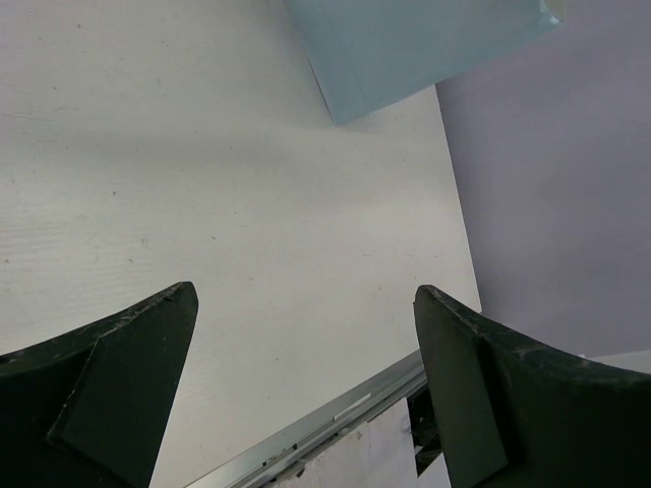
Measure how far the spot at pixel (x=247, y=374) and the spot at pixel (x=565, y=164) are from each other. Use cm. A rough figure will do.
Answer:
The distance is about 68 cm.
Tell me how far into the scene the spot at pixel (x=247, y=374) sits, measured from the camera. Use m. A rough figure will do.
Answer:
I'd estimate 0.38 m.
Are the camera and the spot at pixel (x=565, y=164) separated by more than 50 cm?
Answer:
yes
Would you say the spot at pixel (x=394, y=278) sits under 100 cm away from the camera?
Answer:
yes
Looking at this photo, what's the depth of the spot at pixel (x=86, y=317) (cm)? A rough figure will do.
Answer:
It's roughly 29 cm from the lens.
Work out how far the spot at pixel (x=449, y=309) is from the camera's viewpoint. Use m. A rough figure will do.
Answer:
Roughly 0.11 m.
